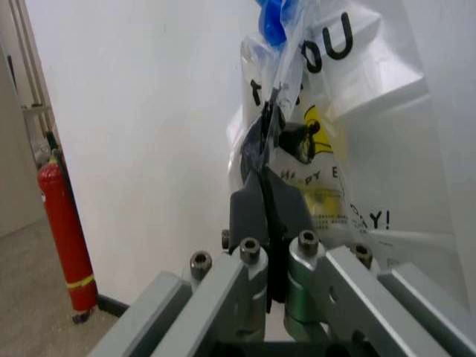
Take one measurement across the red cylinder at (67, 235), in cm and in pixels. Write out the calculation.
Real span: about 10.0 cm
Opposite edges: (54, 239), (82, 232)
Span in the image = sqrt((82 - 54)^2 + (239 - 232)^2) = 29 px
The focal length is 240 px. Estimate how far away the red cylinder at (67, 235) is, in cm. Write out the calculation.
Distance = focal length * real span / span in the image = 240 * 10.0 / 29 = 82.8 cm
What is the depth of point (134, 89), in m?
0.587
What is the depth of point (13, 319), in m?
0.922
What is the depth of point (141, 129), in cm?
60.4
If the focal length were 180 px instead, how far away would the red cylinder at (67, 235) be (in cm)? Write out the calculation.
Distance = focal length * real span / span in the image = 180 * 10.0 / 29 = 62.1 cm
